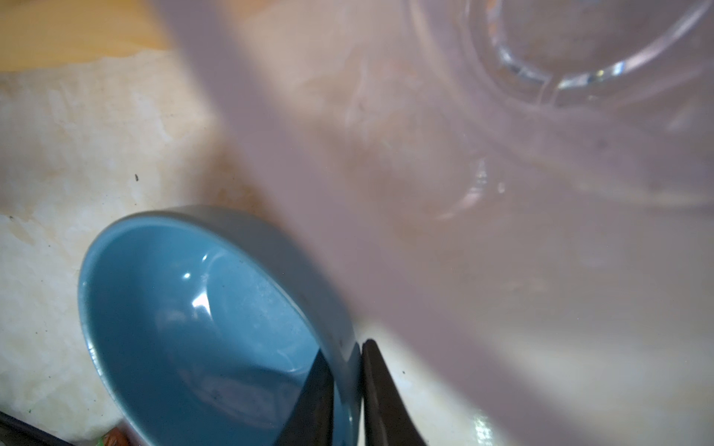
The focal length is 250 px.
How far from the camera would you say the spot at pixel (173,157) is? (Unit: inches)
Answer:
Approximately 4.8 in.
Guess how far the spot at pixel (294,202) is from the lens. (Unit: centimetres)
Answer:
Looks like 10.8 cm.
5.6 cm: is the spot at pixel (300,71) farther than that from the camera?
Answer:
Yes.
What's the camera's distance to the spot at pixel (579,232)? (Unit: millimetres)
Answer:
Roughly 81 mm.
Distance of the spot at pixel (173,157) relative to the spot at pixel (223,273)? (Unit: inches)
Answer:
2.3 in or so.
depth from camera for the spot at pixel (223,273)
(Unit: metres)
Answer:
About 0.119 m.
